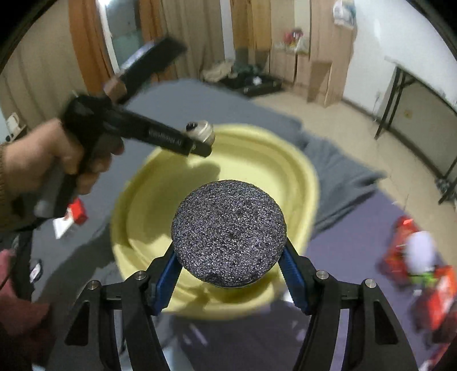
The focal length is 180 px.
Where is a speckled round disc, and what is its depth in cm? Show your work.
Location: (228, 233)
Edge pixels: (176, 210), (280, 256)
Size in pixels = sqrt((280 - 176)^2 + (256 - 210)^2) = 114 px
Real size: about 6.6 cm
Distance = focal length * real size / size in pixels = 180 * 6.6 / 114 = 10.4 cm
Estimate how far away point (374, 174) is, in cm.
25.3
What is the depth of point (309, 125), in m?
1.17
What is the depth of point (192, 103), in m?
0.45
